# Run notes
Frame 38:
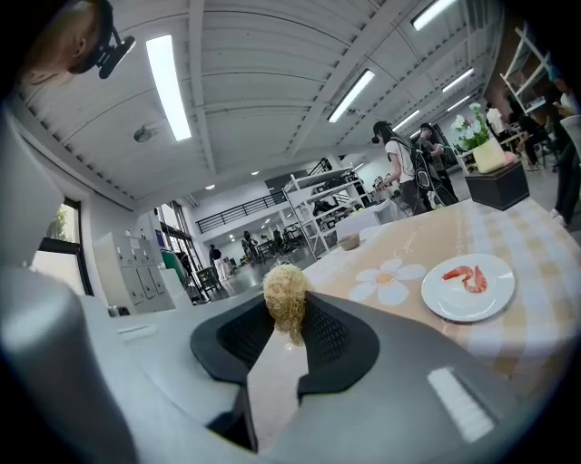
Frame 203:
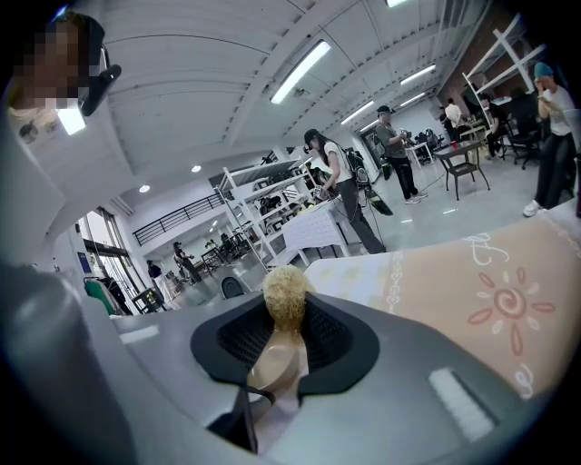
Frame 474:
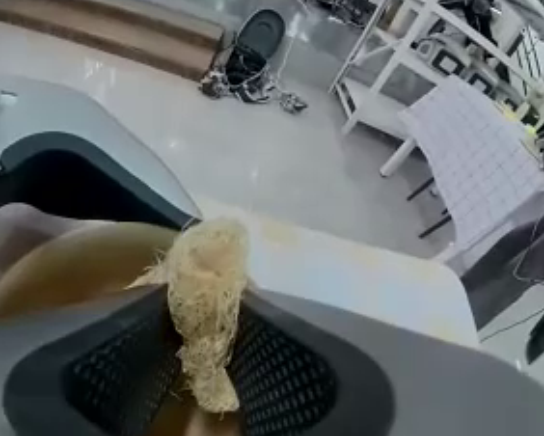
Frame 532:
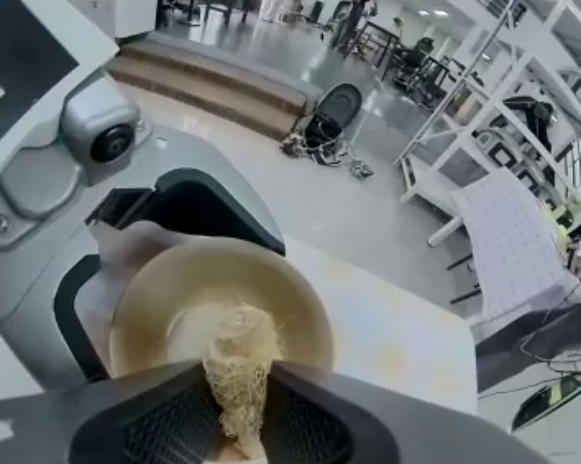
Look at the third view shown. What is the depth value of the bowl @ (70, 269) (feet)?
It's about 0.4 ft away.
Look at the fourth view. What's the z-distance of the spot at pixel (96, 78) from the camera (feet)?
Roughly 0.2 ft from the viewpoint.
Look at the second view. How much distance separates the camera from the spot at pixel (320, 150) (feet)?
Close to 4.3 ft.
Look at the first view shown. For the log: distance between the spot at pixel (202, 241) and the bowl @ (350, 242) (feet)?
~19.3 ft
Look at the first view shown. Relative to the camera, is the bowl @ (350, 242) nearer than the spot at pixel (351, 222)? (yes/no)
yes
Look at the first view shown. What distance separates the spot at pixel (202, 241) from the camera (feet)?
16.6 ft, roughly.
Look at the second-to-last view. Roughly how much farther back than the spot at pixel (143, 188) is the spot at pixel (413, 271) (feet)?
0.5 ft.
